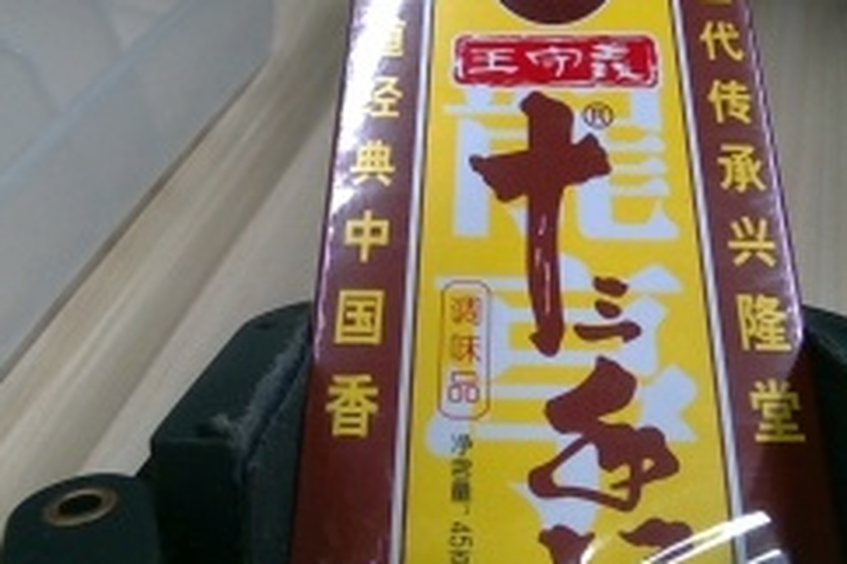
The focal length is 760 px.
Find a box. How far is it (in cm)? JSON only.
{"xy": [561, 439], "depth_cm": 8.5}
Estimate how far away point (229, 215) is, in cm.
22.4
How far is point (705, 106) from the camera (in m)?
0.103
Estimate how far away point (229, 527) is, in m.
0.068
